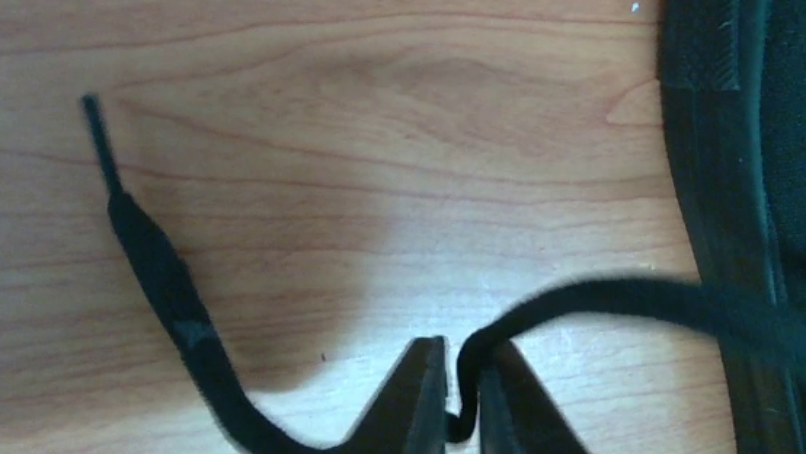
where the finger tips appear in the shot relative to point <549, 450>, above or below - Above.
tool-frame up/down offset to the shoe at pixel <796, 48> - Up by 42 mm.
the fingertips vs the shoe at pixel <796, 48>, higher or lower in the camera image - Lower.
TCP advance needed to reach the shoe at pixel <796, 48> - 55 mm.
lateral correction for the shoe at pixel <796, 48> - Right.
